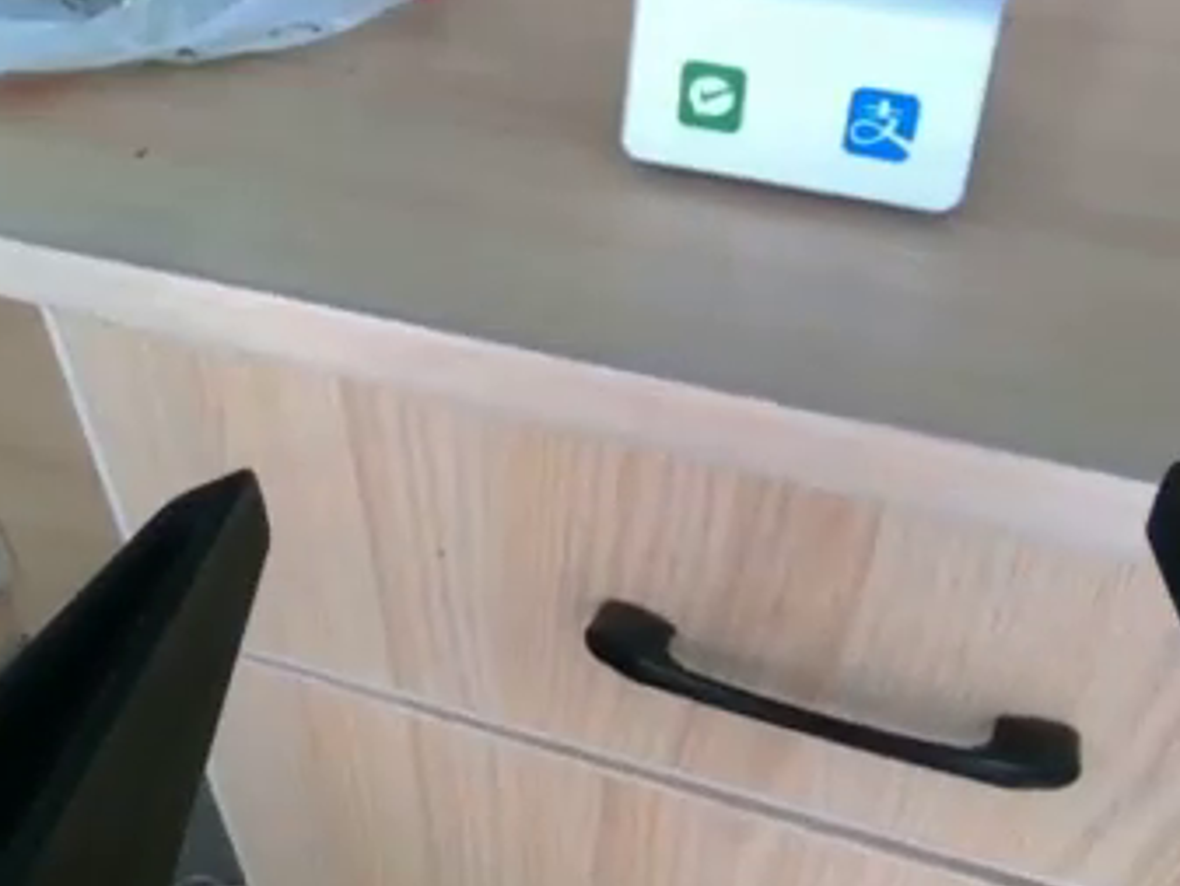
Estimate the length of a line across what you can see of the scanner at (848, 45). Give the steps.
Real span ≈ 8.6 cm
Endpoints: (634, 7), (989, 70)
Apparent span = √((989 - 634)² + (70 - 7)²) = 361 px
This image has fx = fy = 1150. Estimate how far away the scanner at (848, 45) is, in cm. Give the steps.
Depth = focal length · real span / apparent span = 1150 · 8.6 / 361 = 27.4 cm
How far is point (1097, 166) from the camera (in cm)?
33.3
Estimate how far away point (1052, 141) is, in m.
0.342
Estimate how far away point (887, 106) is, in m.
0.277
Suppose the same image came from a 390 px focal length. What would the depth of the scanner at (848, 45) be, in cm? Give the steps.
Depth = focal length · real span / apparent span = 390 · 8.6 / 361 = 9.3 cm
